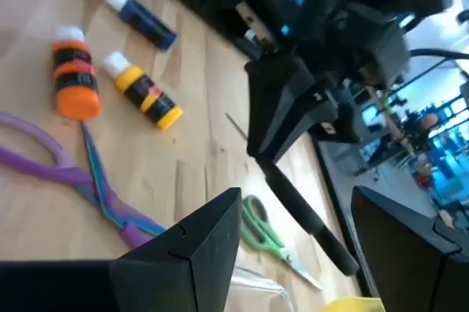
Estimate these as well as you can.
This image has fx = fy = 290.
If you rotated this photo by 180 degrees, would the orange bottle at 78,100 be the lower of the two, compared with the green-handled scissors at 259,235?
Yes
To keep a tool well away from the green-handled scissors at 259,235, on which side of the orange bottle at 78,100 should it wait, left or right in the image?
Left
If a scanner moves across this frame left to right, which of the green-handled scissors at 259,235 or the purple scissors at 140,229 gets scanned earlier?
The purple scissors
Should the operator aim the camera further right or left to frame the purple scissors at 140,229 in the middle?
Left
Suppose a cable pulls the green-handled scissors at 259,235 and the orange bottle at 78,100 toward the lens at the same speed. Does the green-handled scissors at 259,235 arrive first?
No
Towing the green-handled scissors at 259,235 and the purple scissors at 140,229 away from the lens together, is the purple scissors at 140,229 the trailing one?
Yes
